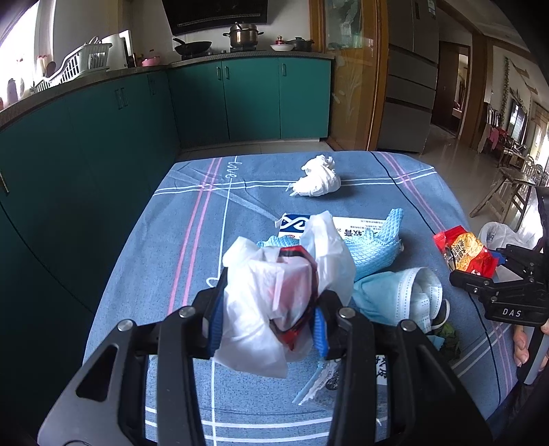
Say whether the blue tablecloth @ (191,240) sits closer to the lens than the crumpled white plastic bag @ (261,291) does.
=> No
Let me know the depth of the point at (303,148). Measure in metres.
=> Depth: 1.632 metres.
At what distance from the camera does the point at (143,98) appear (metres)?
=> Somewhere near 0.901 metres.
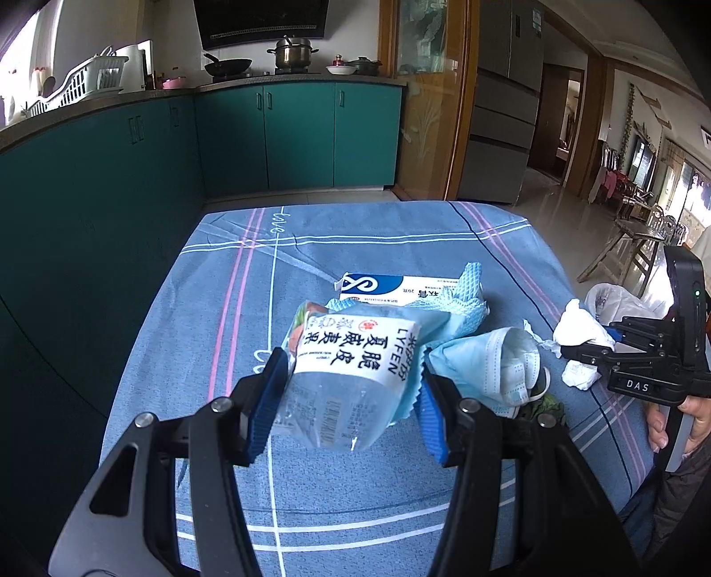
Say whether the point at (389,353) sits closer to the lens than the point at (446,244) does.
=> Yes
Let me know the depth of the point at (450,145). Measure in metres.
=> Depth: 1.074 metres.
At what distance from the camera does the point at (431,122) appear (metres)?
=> Somewhere near 1.189 metres.
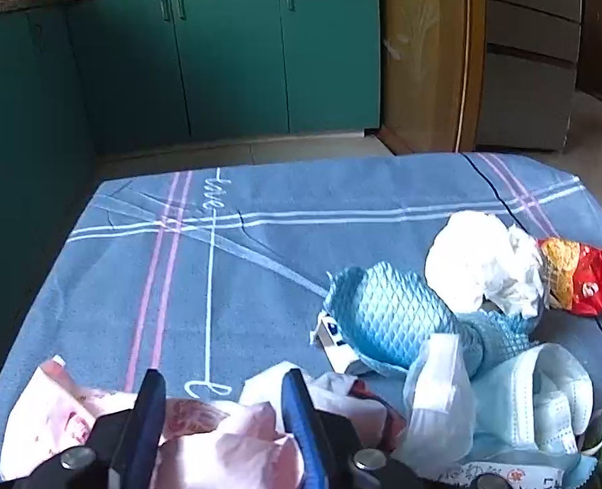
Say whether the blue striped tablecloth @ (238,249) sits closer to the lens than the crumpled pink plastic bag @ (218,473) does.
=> No
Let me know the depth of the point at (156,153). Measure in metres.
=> Depth: 1.706 metres.
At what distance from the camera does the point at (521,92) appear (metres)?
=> Somewhere near 1.661 metres.
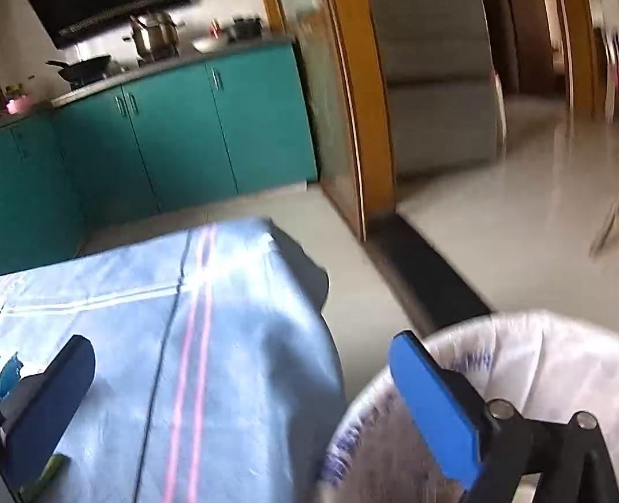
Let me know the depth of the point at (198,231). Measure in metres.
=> Depth: 0.420 metres.
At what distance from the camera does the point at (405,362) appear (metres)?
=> Somewhere near 0.105 metres.
